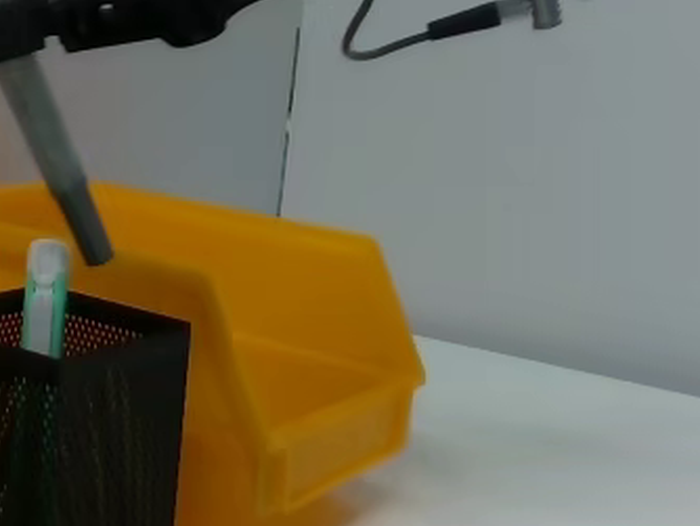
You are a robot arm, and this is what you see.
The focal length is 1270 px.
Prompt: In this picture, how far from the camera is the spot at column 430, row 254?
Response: The spot at column 430, row 254 sits about 94.3 cm away.

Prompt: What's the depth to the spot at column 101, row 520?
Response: That's 42.5 cm.

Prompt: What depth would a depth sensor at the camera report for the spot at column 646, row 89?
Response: It's about 88.1 cm away.

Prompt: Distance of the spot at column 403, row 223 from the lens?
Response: 94.6 cm.

